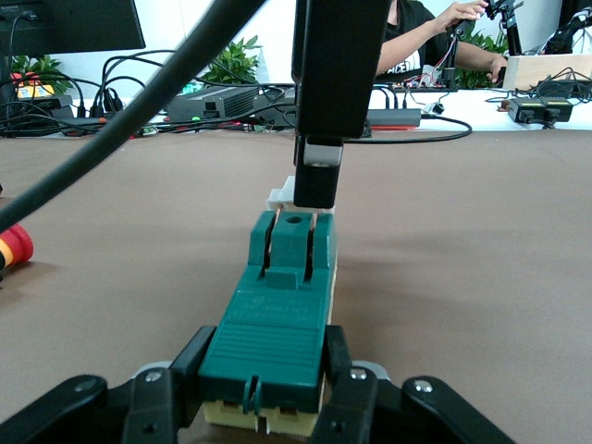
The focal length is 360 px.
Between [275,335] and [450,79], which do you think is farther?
[450,79]

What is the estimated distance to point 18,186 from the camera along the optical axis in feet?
1.370

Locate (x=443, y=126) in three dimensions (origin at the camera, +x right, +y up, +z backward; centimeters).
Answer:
(25.1, 17.3, -61.7)

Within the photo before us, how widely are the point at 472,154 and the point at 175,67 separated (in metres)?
0.452

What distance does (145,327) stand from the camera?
192 millimetres

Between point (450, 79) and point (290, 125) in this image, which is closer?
point (290, 125)

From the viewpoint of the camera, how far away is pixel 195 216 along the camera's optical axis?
319 mm

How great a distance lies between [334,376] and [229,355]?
40 mm

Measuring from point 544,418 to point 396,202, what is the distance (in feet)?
0.712

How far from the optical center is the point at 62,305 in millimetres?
212

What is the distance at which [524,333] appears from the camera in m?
0.176

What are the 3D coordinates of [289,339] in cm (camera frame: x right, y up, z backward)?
(-0.3, -4.4, -14.0)

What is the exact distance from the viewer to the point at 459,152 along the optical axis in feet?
1.545

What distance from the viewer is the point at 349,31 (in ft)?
0.462

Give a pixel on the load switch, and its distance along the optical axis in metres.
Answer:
(277,314), 0.151 metres

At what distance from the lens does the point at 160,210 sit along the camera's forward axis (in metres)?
0.336

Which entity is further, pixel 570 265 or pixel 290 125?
pixel 290 125

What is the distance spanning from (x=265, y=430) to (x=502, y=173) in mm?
372
